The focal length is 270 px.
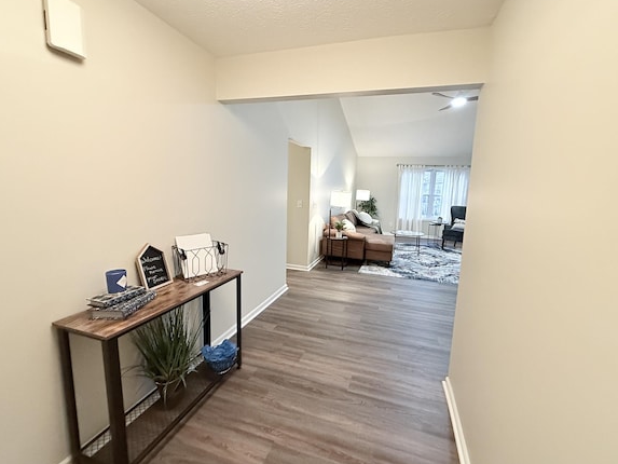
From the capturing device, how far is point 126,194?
1.59 metres

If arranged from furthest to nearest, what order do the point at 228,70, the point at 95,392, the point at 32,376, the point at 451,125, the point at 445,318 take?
1. the point at 451,125
2. the point at 445,318
3. the point at 228,70
4. the point at 95,392
5. the point at 32,376

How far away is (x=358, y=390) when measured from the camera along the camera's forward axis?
2017 millimetres

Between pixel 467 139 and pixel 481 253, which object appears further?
pixel 467 139

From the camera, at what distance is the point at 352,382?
2.09 metres

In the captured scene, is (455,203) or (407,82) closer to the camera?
(407,82)

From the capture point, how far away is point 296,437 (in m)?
1.63

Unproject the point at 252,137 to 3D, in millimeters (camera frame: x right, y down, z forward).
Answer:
(-543, -925, 2678)

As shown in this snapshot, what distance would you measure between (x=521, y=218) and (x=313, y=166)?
12.0ft

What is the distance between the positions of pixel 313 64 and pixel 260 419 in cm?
240

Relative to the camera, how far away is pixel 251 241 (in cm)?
287

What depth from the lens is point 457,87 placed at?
1.72m

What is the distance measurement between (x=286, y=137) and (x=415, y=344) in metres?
2.68

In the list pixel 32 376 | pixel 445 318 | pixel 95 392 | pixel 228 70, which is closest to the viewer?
pixel 32 376

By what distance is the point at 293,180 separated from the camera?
4.53 metres

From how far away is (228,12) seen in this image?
1.59 meters

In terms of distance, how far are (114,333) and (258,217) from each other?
1.84 metres

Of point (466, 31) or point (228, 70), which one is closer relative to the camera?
point (466, 31)

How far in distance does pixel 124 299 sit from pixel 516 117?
6.57 feet

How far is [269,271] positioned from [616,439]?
9.87 ft

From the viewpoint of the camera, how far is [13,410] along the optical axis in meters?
1.21

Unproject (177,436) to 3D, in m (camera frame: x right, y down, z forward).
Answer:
(-0.75, 1.18, 1.64)

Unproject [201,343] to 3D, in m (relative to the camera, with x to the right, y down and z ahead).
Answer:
(-0.89, 0.92, 2.32)
